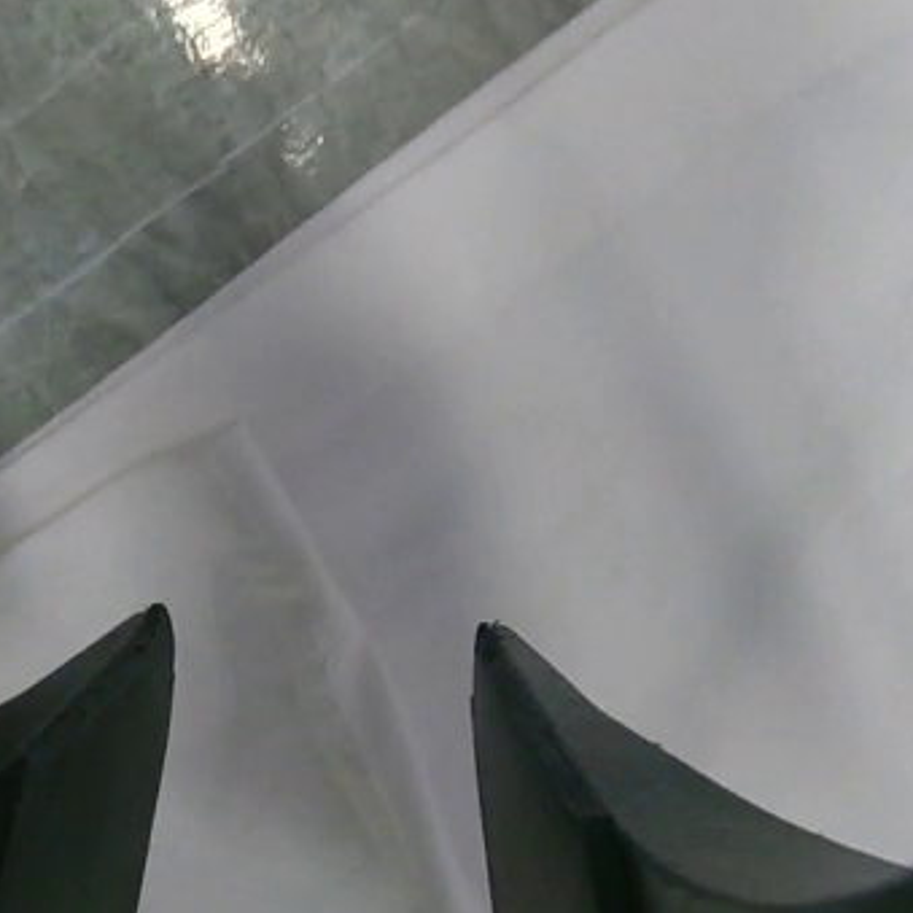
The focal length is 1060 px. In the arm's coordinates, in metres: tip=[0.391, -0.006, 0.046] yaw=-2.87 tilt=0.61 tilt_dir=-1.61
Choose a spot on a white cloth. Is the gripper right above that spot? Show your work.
White cloth: at (763, 356)
Spot straight below the gripper: (287, 562)
Offset right in the image ≈ 0.082 m
Offset up in the image ≈ 0.034 m
Image right, in the arm's axes = (cos(yaw), sin(yaw)) = (cos(-2.87), sin(-2.87)) = (-0.963, -0.268)
Image up, in the arm's axes = (-sin(yaw), cos(yaw)) = (0.268, -0.963)
Move = offset right × image right + offset up × image up = 0.082 × (-0.963, -0.268) + 0.034 × (0.268, -0.963) = (-0.070, -0.055) m
Goal = tip + move = (0.391, -0.006) + (-0.070, -0.055) = (0.321, -0.061) m
Length of the move = √((-0.070)² + (-0.055)²) = 0.089 m
Lined up (within 0.02 m)? 0.089 ≥ 0.02, so no
